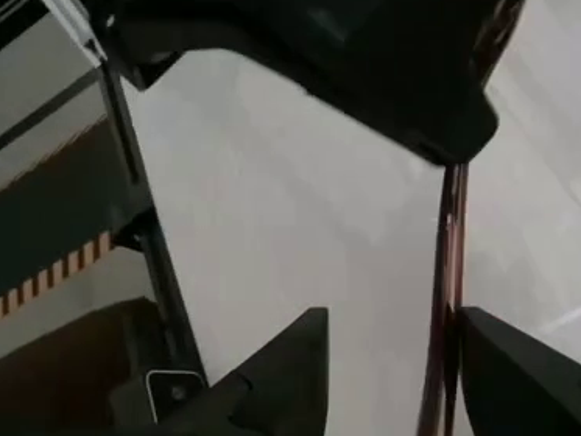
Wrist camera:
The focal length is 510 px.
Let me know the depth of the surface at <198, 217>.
The distance between the lens and the surface at <198, 217> is 331 mm.
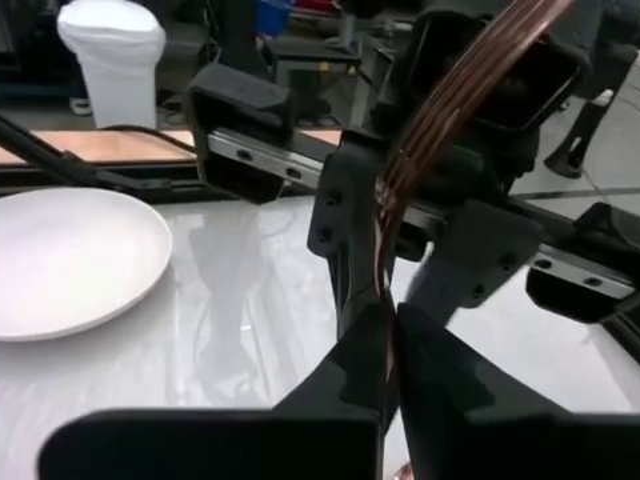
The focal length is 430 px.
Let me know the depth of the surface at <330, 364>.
The distance between the lens and the surface at <330, 364> is 70 mm.
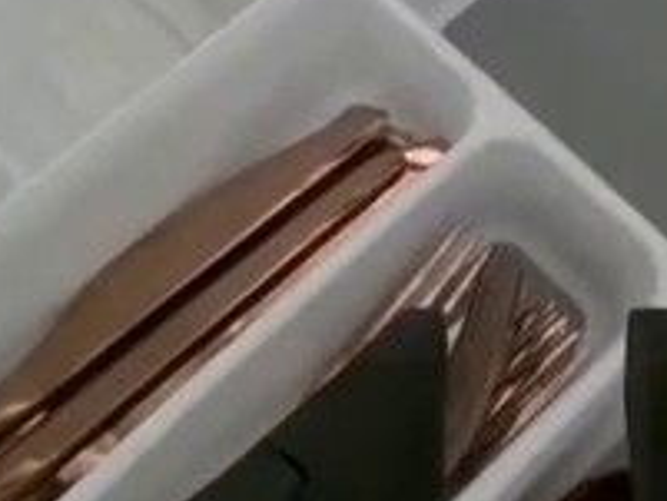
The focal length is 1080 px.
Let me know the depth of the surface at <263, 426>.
The distance between the lens and the surface at <263, 426> is 264 mm.
